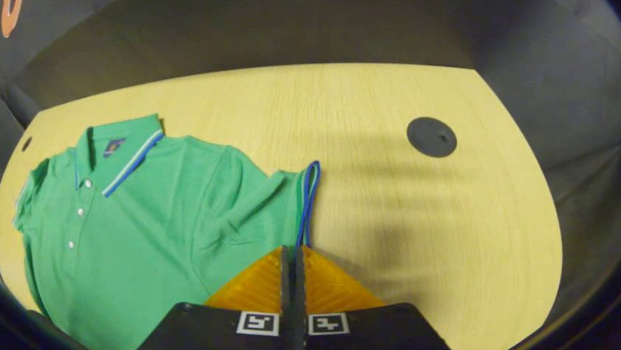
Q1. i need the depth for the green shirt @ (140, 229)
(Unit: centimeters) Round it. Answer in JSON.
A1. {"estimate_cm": 17}

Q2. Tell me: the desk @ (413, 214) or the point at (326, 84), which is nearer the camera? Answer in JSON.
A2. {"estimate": "desk @ (413, 214)"}

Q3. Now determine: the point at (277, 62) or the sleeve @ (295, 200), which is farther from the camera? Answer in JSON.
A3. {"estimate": "point at (277, 62)"}

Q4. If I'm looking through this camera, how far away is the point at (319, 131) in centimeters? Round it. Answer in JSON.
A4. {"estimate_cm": 22}

